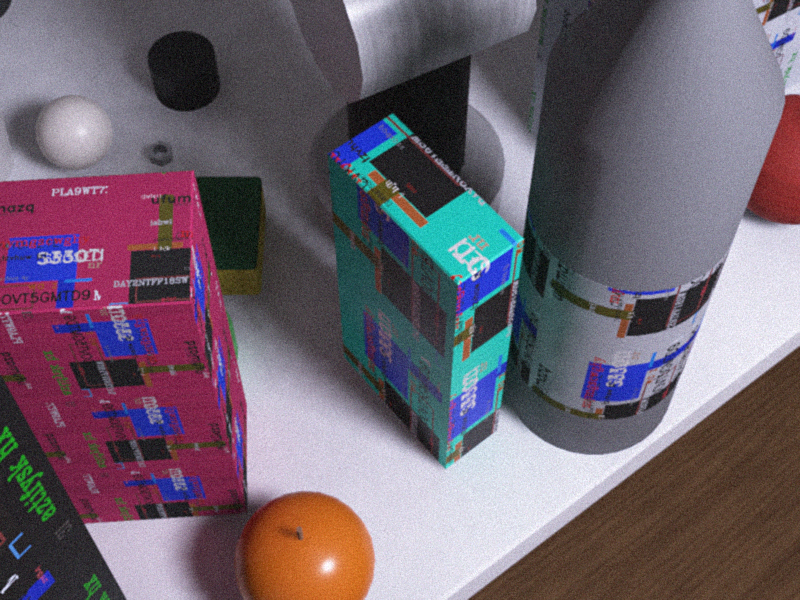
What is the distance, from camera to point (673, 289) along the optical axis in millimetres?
514

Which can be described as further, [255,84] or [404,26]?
[255,84]

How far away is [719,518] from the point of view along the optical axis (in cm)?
154.4

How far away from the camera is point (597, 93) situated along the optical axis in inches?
17.54

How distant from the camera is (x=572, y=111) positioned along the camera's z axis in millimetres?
455

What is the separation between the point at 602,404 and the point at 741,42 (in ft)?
0.710

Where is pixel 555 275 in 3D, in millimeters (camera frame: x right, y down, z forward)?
(65, -10, 530)

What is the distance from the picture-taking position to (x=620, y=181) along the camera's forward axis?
457 mm

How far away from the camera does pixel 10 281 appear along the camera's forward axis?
46.4 cm

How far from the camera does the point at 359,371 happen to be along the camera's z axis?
66.5 centimetres

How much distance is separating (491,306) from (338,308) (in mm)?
176

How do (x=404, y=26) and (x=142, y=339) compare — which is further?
(x=404, y=26)

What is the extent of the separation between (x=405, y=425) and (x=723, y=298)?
0.190m

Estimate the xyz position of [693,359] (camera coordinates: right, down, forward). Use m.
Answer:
(0.156, 0.032, 0.673)

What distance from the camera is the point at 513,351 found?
2.043 ft

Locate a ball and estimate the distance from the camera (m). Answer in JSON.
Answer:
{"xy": [74, 132], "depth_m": 0.708}

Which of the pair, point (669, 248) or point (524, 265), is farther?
point (524, 265)

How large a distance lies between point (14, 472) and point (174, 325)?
0.352 ft

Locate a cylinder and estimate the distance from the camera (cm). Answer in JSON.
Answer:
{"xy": [184, 71], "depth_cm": 74.5}
